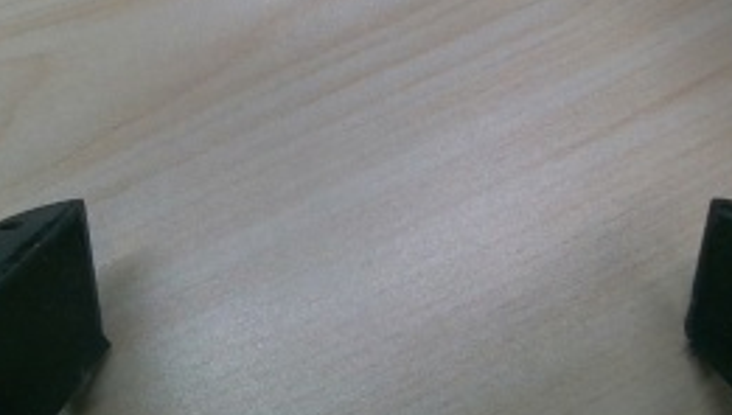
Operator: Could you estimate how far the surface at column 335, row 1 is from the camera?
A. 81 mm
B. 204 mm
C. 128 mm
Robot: C. 128 mm
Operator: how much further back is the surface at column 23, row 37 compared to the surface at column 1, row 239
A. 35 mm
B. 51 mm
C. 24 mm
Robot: B. 51 mm
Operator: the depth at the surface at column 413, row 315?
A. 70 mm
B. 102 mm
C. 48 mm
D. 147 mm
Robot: B. 102 mm
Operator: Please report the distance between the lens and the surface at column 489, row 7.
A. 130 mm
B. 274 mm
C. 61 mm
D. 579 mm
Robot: A. 130 mm
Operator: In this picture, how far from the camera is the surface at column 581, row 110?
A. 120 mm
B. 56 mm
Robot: A. 120 mm
